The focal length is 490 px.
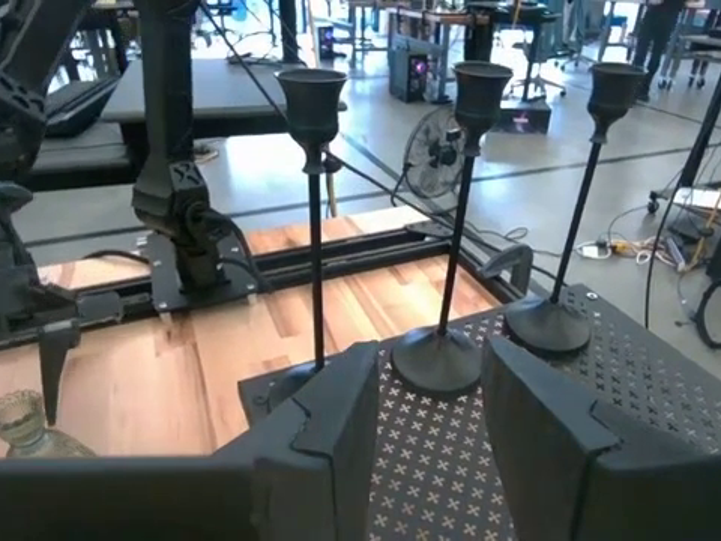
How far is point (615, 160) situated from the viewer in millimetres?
3571

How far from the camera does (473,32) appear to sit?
4.393 metres

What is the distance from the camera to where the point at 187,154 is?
0.577 meters

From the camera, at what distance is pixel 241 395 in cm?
33.0

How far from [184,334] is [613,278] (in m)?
2.137

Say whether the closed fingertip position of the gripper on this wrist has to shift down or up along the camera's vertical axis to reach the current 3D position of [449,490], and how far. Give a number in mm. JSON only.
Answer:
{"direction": "down", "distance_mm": 103}

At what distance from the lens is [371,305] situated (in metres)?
0.642

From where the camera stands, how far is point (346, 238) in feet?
2.499

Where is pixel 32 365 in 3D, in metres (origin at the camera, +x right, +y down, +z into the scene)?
(-0.355, 0.104, 0.547)

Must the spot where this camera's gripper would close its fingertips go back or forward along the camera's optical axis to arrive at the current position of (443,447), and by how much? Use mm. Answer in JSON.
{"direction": "forward", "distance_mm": 184}

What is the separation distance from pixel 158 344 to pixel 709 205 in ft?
9.216

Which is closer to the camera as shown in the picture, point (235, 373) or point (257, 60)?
point (235, 373)

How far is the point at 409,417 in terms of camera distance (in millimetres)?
311

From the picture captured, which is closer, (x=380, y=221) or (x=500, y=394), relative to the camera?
(x=500, y=394)

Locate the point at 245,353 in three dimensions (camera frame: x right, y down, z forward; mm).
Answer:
(-130, 95, 563)

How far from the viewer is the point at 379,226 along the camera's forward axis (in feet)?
2.685

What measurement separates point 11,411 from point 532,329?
0.398 metres

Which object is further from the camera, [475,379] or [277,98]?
[277,98]

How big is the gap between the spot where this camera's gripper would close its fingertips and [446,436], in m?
0.212

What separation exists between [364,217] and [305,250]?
0.153m

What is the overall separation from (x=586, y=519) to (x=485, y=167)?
140.46 inches

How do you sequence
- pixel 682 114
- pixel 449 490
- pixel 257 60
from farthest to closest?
pixel 682 114
pixel 257 60
pixel 449 490

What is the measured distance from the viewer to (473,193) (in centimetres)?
307.7

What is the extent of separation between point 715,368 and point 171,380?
190.9cm

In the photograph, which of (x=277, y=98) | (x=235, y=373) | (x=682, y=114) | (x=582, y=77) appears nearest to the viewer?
(x=235, y=373)

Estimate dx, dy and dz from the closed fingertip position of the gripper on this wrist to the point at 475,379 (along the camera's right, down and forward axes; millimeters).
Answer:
(62, 56, 222)

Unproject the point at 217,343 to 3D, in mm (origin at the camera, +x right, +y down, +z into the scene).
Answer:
(-166, 85, 578)
